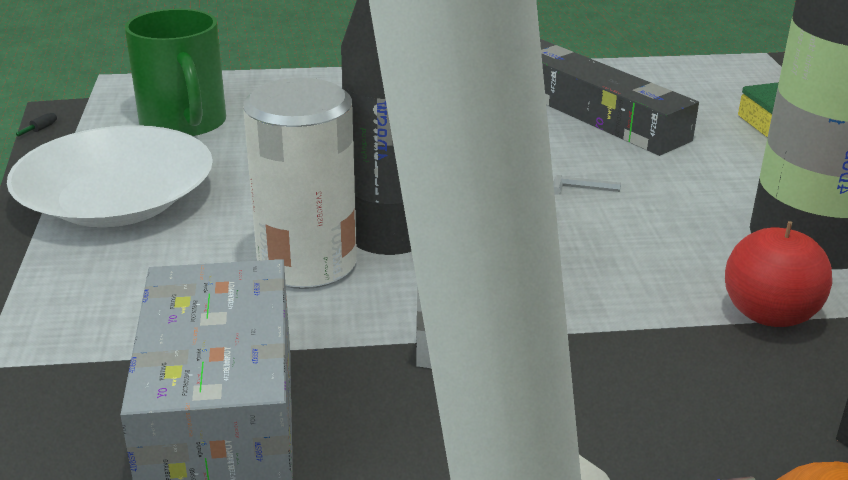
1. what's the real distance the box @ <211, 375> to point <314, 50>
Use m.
2.249 meters
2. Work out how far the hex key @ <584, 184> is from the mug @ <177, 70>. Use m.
0.335 meters
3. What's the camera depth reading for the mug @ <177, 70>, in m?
0.822 meters
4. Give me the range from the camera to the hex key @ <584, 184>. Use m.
0.781 meters
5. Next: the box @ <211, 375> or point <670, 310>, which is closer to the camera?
The box @ <211, 375>
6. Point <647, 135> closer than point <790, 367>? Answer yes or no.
No
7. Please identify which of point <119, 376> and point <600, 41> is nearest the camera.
Point <119, 376>
